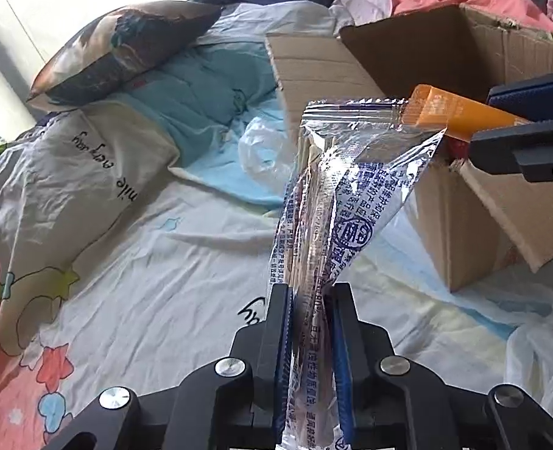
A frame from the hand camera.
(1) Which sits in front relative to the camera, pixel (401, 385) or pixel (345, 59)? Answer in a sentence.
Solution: When pixel (401, 385) and pixel (345, 59) are compared by distance to the camera, the closer is pixel (401, 385).
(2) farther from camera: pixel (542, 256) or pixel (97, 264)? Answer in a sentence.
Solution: Looking at pixel (542, 256) and pixel (97, 264), the one further back is pixel (97, 264).
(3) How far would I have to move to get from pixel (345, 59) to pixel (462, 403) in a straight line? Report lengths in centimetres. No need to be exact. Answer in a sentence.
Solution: Pixel (345, 59) and pixel (462, 403) are 30 centimeters apart.
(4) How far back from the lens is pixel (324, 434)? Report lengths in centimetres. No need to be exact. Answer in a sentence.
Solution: Looking through the camera, pixel (324, 434) is about 10 centimeters away.
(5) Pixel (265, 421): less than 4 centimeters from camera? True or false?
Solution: False.
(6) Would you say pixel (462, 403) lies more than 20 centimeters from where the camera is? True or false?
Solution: False.
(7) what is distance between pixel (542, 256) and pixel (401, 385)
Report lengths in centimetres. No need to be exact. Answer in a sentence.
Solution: The distance separating pixel (542, 256) and pixel (401, 385) is roughly 11 centimeters.
